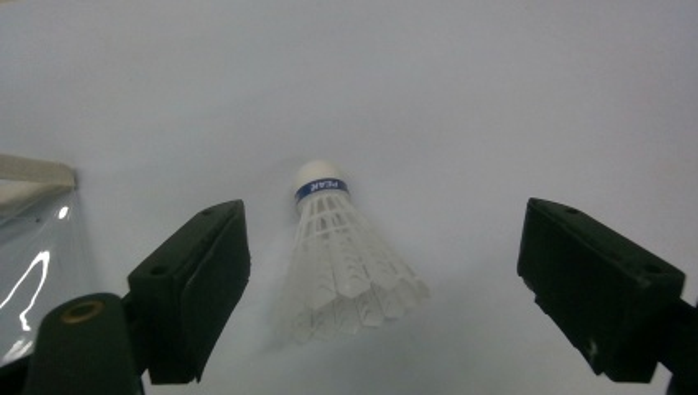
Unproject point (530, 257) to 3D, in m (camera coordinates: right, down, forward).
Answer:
(0.048, 0.016, 0.092)

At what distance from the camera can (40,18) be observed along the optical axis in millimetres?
190

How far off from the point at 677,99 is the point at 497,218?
17.6cm

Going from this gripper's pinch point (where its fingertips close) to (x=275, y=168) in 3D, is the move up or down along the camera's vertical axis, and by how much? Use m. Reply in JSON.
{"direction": "up", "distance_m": 0.021}

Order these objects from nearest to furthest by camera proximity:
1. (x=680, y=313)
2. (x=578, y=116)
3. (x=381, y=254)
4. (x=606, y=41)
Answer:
(x=680, y=313) → (x=381, y=254) → (x=578, y=116) → (x=606, y=41)

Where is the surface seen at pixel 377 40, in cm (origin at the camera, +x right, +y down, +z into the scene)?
(1.9, -9.8, 22.2)

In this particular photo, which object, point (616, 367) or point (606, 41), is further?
point (606, 41)

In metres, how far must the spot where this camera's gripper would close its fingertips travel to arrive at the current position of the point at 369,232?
0.036

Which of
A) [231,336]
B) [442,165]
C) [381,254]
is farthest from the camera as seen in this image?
[442,165]

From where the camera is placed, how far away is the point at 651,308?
0.064m

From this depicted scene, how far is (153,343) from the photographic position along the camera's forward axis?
67mm

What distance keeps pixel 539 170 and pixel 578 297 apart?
15.5 cm

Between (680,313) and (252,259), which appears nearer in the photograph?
(680,313)

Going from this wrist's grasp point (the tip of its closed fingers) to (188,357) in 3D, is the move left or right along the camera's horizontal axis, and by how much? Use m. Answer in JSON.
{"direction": "left", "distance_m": 0.041}

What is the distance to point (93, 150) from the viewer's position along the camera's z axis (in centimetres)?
17.4

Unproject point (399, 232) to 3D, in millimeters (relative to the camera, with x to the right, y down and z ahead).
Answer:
(27, 19, 187)

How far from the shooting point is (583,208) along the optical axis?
0.210m

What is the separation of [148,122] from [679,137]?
13.04 inches

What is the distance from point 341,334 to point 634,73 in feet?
0.886

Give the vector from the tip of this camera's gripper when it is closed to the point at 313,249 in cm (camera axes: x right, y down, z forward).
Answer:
(-2.4, 1.4, 2.5)

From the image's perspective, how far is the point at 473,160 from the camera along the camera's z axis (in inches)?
8.16

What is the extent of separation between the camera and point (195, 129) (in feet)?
0.610

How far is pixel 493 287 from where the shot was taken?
0.612ft

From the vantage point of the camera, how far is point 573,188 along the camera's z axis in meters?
0.213

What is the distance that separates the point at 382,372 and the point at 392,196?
0.087 meters

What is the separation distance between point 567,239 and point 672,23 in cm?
31.1

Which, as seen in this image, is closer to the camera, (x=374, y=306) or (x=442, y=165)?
(x=374, y=306)
